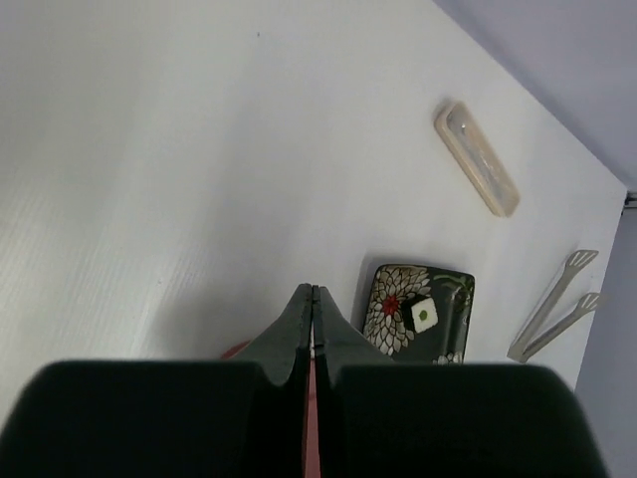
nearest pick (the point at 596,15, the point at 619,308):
The point at 596,15
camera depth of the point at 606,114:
64.2 centimetres
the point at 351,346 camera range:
8.6 centimetres
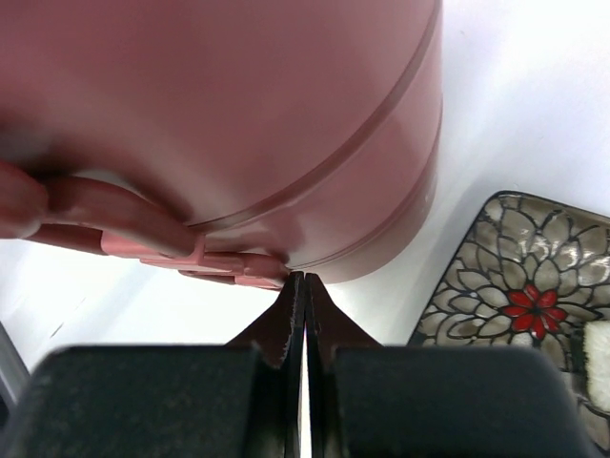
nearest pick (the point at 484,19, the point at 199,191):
The point at 199,191
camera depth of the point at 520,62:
24.6 centimetres
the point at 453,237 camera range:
23.4 centimetres
